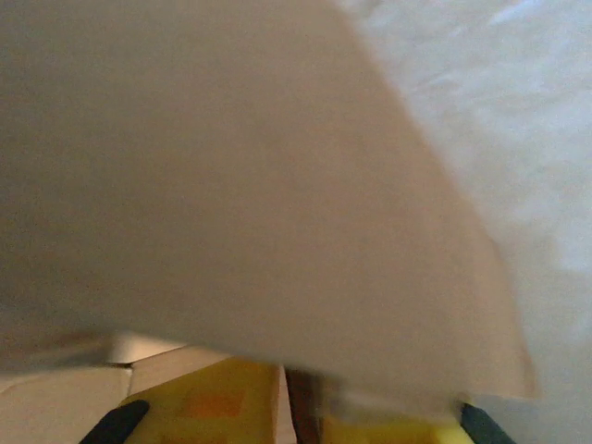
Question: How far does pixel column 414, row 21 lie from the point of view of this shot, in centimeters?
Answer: 16.6 centimetres

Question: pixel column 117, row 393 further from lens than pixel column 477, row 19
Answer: yes

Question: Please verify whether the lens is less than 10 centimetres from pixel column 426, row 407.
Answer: yes

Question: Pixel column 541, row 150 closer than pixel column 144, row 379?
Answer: yes

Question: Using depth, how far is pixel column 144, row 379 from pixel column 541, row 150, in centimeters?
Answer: 21.1 centimetres

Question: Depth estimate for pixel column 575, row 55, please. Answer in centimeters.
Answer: 12.0 centimetres

